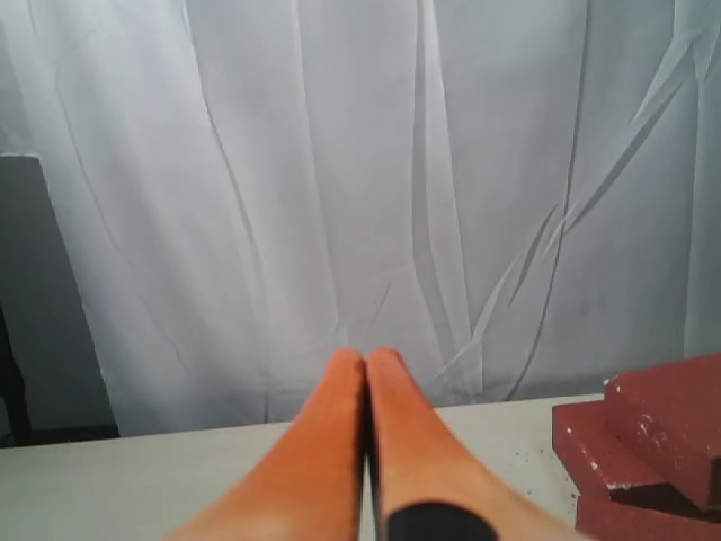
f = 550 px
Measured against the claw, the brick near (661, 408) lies right.
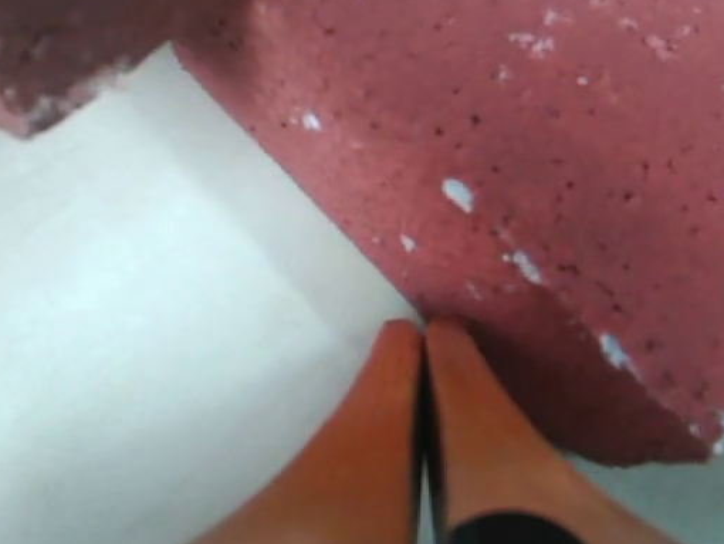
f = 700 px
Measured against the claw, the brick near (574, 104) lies right.
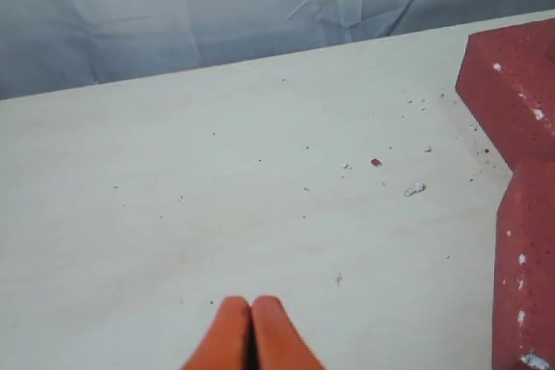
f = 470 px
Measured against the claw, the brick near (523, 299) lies right.
